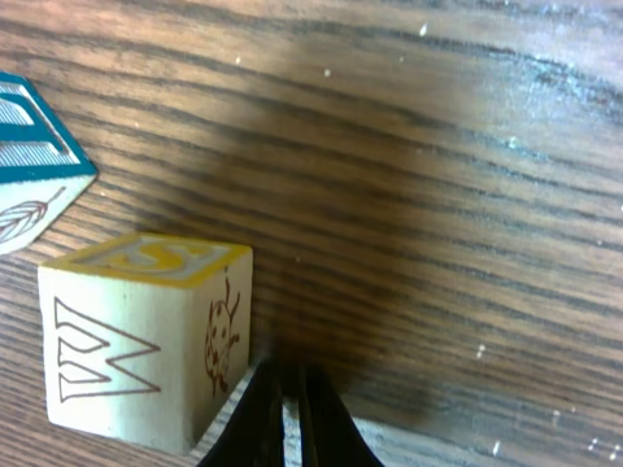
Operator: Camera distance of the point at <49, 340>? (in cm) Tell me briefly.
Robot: 7.1 centimetres or so.
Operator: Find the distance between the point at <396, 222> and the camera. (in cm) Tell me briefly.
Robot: That's 8.7 centimetres.
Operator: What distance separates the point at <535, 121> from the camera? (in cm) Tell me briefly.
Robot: It's about 7.8 centimetres away.
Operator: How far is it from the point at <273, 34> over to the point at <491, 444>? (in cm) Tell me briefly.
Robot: Straight line: 9.8 centimetres.
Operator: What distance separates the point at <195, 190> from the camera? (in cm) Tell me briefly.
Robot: Looks like 9.4 centimetres.
